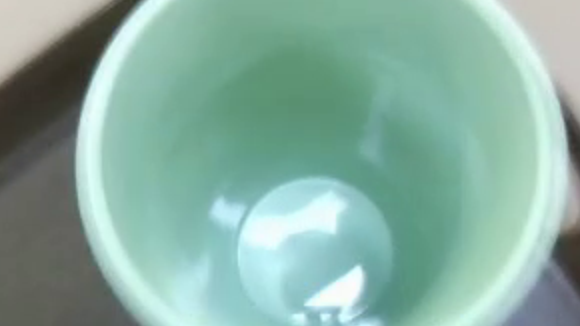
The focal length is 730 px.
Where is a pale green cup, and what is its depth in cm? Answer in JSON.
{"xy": [323, 131], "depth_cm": 22.8}
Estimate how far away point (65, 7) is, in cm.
31.4
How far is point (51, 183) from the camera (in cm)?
30.1
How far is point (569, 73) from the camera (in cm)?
29.2
